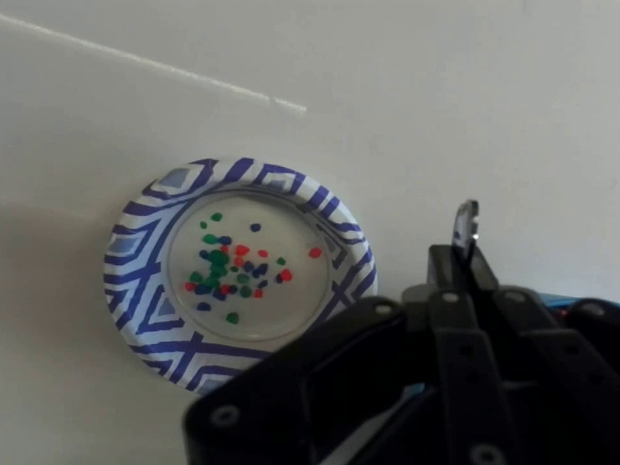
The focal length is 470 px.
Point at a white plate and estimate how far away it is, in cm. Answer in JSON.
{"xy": [127, 274], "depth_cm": 26.0}
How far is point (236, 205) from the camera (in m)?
0.280
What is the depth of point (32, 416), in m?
0.333
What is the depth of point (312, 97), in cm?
26.8
